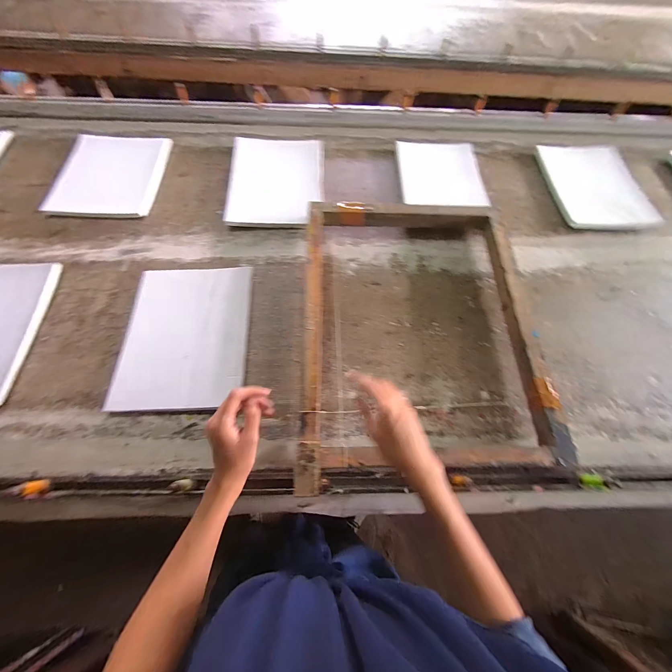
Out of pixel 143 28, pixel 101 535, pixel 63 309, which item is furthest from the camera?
pixel 101 535

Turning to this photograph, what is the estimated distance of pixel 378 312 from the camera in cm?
57.2

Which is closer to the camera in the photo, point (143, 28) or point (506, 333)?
point (506, 333)

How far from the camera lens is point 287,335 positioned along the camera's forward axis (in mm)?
550

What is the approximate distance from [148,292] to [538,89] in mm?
1347

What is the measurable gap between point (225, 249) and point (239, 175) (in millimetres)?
201

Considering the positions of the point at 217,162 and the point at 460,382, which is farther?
the point at 217,162

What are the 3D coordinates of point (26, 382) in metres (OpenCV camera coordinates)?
(-0.504, 0.076, 0.490)

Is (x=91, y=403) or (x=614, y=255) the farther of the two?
(x=614, y=255)

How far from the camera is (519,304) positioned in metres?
0.539

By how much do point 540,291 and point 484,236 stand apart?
0.155 metres

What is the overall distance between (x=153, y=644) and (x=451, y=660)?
0.865 ft

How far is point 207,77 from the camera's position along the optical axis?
1085mm

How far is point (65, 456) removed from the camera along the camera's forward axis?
460mm

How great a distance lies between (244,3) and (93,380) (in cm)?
156.9

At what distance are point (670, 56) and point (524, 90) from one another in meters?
0.585

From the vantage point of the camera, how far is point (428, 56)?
1012mm

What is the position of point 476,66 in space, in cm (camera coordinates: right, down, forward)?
(46.6, -89.7, 100.0)

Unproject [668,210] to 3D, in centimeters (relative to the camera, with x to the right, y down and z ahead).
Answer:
(76.5, -28.8, 69.3)

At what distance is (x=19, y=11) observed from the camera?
100.4cm

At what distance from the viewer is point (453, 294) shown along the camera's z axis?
59.7cm

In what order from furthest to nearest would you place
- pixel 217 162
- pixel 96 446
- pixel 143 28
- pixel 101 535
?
pixel 101 535 > pixel 143 28 > pixel 217 162 > pixel 96 446

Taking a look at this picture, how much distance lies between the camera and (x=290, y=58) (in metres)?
1.019
